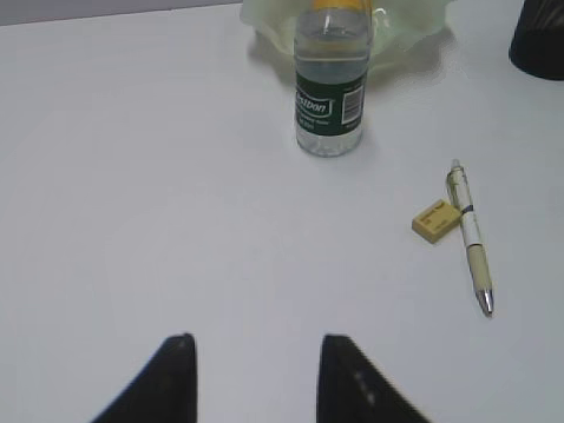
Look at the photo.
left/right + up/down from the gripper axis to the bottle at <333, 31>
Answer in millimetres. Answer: You'd move 62 mm to the right and 51 mm up.
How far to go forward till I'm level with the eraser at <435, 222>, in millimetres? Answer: Looks like 307 mm.
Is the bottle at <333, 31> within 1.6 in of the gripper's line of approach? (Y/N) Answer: N
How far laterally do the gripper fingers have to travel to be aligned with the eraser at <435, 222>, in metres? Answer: I'd say 0.14 m to the right.
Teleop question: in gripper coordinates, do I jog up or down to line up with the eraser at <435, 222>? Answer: In the gripper's frame, the vertical direction toward the eraser at <435, 222> is down.
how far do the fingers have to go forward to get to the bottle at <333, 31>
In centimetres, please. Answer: Still 35 cm.
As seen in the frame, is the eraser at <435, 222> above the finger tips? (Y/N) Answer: Y.
